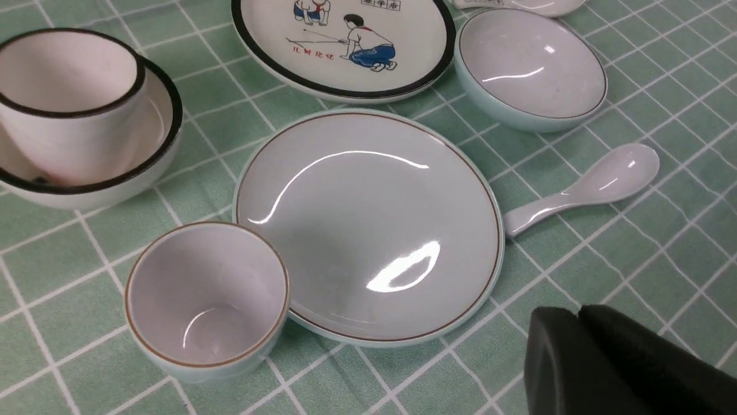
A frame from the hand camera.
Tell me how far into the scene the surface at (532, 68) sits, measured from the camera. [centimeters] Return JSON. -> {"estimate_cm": 46.5}
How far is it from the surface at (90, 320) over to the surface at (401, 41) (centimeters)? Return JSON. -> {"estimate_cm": 32.8}
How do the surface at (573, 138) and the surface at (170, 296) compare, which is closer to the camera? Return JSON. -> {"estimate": "surface at (170, 296)"}
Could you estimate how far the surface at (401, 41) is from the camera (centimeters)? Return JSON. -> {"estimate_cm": 46.2}
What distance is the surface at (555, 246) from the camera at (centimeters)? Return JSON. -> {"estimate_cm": 38.4}
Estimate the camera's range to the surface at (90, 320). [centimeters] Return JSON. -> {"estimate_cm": 29.4}
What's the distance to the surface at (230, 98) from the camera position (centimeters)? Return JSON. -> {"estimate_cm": 39.7}
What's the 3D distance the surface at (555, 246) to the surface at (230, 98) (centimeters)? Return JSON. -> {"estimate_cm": 26.8}
